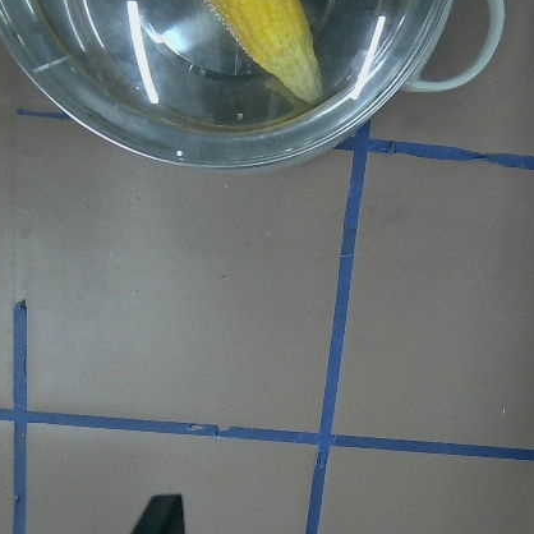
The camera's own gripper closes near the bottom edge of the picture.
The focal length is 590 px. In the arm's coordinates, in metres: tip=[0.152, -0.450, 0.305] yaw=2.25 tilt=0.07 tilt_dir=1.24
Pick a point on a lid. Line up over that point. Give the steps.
Lid: at (99, 73)
Where the gripper would land: (318, 304)
Gap right in the image ≈ -0.128 m
Gap up in the image ≈ 0.158 m
Image right, in the arm's axes = (cos(yaw), sin(yaw)) = (cos(2.25), sin(2.25)) = (-0.628, 0.778)
Image up, in the arm's axes = (-sin(yaw), cos(yaw)) = (-0.778, -0.628)
Move = gap right × image right + gap up × image up = -0.128 × (-0.628, 0.778) + 0.158 × (-0.778, -0.628) = (-0.043, -0.199) m
Goal = tip + move = (0.152, -0.450) + (-0.043, -0.199) = (0.109, -0.649) m
Distance to move = √((-0.043)² + (-0.199)²) = 0.204 m
Lined up before the move (within 0.02 m)? 0.204 ≥ 0.02, so no
